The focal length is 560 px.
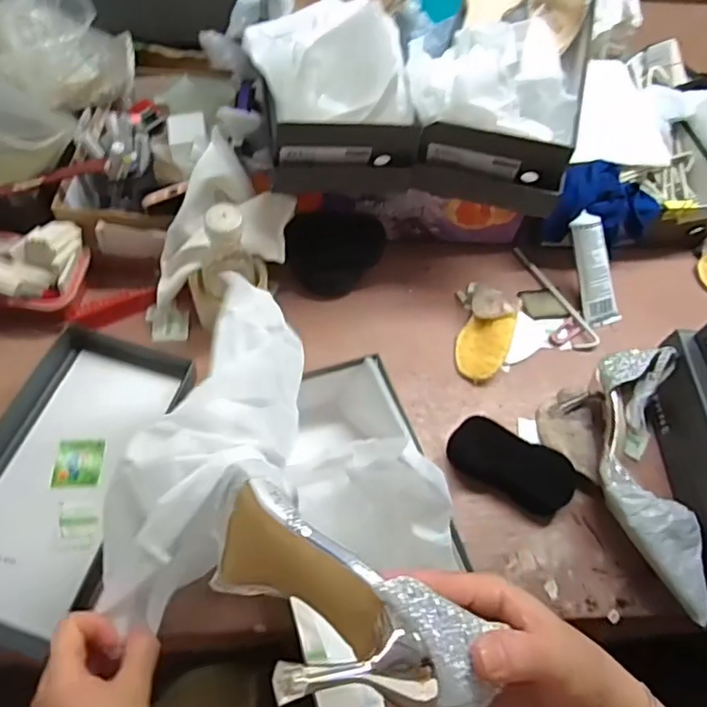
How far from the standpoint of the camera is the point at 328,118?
54.8 cm

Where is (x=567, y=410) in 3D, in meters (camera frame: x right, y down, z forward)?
(0.244, 0.062, 0.670)

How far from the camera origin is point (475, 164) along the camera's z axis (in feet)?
2.00

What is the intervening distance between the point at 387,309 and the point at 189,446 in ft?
1.22

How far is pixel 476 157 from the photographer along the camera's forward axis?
1.970 ft

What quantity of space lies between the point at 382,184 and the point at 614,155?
38.8 centimetres

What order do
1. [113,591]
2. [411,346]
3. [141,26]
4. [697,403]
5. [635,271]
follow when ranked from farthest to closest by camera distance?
[141,26] → [635,271] → [411,346] → [697,403] → [113,591]

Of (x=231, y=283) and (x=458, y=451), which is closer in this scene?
(x=231, y=283)

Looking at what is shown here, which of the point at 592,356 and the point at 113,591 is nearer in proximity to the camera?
the point at 113,591

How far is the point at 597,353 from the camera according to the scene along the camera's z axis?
719 millimetres

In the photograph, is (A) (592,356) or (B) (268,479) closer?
(B) (268,479)

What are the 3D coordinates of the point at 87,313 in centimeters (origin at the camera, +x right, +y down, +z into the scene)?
(-33.2, -5.1, 67.9)

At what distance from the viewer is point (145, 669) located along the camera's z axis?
402 mm

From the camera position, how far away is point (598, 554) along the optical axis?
1.995 ft

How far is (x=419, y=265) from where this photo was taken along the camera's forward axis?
0.78m

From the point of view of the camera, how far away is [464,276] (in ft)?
2.53

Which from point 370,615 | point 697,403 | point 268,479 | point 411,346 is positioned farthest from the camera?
point 411,346

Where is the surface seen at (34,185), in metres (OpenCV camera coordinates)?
(-0.379, -0.200, 0.627)

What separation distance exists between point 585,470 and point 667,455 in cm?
10.9

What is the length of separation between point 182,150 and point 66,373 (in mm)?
332

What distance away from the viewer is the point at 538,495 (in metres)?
0.63

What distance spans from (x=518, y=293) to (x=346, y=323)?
0.780ft

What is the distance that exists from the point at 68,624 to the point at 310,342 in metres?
0.39
